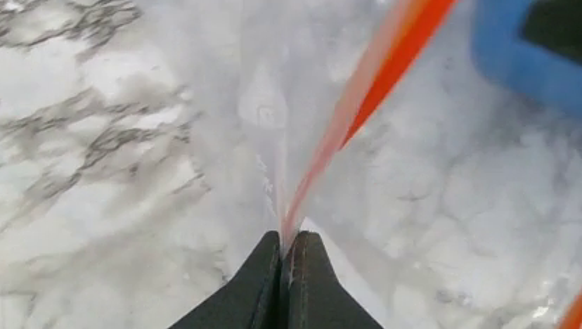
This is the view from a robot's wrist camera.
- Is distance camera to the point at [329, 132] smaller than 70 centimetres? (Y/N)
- Y.
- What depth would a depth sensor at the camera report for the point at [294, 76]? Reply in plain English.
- Its depth is about 39.8 centimetres.
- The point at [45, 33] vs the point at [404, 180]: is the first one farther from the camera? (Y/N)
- N.
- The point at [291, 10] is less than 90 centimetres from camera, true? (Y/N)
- Y.
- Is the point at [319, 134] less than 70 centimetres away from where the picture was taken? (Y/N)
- Y.
